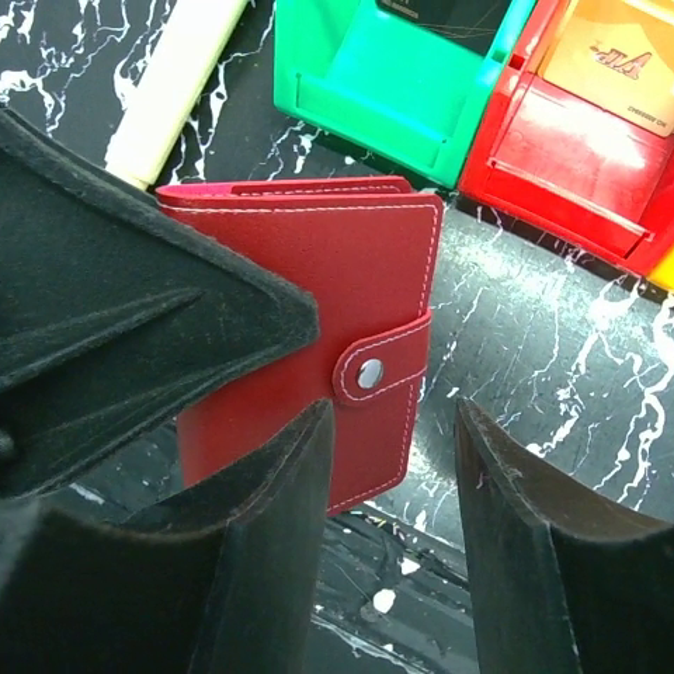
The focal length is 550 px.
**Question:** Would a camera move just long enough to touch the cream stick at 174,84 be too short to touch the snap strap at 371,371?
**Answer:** No.

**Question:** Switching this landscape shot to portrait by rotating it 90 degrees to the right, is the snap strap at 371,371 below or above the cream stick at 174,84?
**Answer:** Below.

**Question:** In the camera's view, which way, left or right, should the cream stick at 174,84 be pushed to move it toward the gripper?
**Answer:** Right.

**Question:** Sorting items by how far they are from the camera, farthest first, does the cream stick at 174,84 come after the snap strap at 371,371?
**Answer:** No.

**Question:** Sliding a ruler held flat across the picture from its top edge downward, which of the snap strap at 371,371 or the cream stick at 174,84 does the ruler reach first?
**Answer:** The cream stick.

